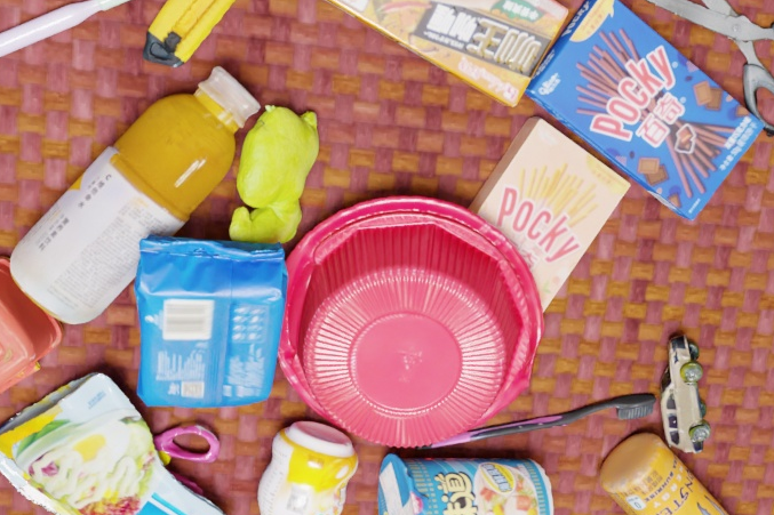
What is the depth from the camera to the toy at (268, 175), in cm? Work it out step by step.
Edges: (286, 107), (261, 242)
Real size across the line of sight ≈ 9.1 cm
Size in pixels = √((286 - 261)² + (242 - 107)²) = 137 px
Focal length ≈ 1050 px
Depth = focal length × real size / size in pixels = 1050 × 9.1 / 137 = 69.7 cm
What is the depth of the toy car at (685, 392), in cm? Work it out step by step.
Edges: (674, 334), (688, 453)
Real size across the line of sight ≈ 9.1 cm
Size in pixels = √((688 - 674)² + (453 - 334)²) = 120 px
Depth = focal length × real size / size in pixels = 1050 × 9.1 / 120 = 79.6 cm
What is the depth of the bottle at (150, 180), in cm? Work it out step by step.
Edges: (239, 82), (34, 303)
Real size across the line of sight ≈ 19.4 cm
Size in pixels = √((239 - 34)² + (303 - 82)²) = 301 px
Depth = focal length × real size / size in pixels = 1050 × 19.4 / 301 = 67.7 cm
